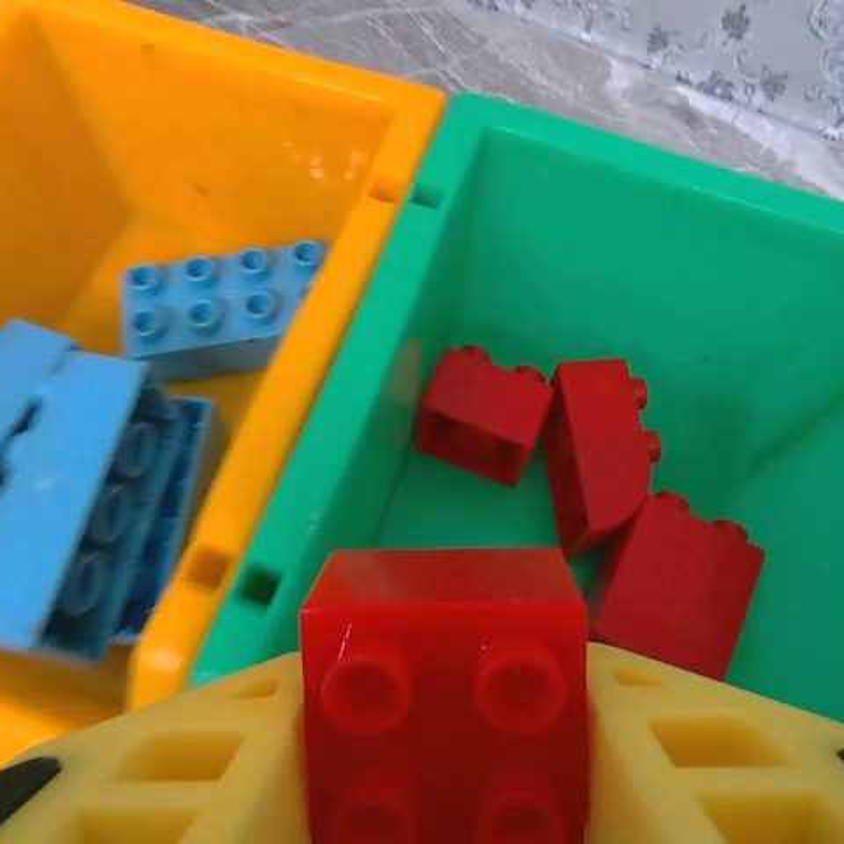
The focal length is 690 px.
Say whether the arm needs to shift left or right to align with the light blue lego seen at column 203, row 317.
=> Left, I think.
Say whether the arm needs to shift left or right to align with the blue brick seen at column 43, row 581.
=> Left, I think.
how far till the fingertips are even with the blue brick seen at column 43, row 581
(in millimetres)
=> About 38mm along the axis.
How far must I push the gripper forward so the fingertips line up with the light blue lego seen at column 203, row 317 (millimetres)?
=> 125mm ahead.
